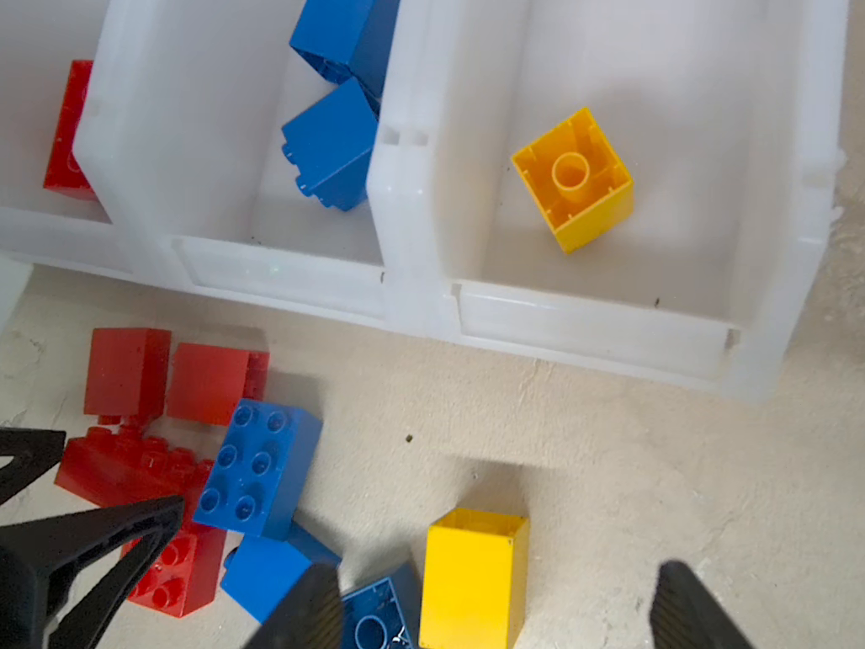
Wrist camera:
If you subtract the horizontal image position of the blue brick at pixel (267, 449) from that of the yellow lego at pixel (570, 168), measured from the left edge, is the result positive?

yes

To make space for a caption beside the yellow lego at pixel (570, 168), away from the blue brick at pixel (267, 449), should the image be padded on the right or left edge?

right

